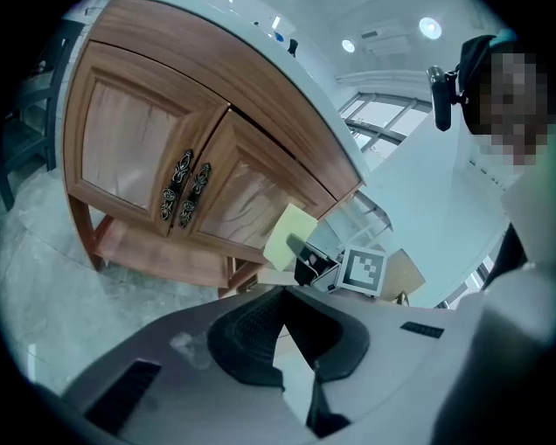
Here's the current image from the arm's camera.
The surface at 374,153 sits 249.8 cm from the camera.
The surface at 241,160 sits 18.6 cm from the camera.
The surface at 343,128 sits 17.2 cm from the camera.
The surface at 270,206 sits 26.7 cm from the camera.
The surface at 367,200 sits 171.4 cm from the camera.
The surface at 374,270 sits 15.6 cm from the camera.
